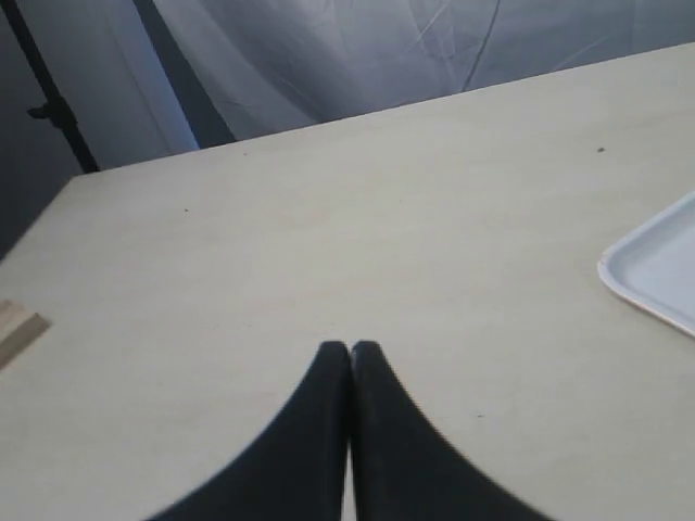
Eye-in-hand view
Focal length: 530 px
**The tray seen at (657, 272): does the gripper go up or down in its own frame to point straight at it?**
In the gripper's frame, pointing straight at the tray seen at (657, 272) requires the gripper to move down.

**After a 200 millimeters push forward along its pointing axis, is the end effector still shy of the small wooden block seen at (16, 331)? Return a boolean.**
true

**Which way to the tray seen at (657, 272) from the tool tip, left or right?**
Compared with the jaws, the tray seen at (657, 272) is off to the right.

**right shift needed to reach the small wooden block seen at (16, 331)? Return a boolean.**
false

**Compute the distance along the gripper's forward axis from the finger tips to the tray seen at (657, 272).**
The remaining forward travel before the fingers are even with the tray seen at (657, 272) is 20.7 centimeters.

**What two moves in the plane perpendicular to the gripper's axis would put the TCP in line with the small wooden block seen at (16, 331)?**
The alignment correction needed for the small wooden block seen at (16, 331) in the tool frame is 26.0 centimeters to the left and 14.7 centimeters down.

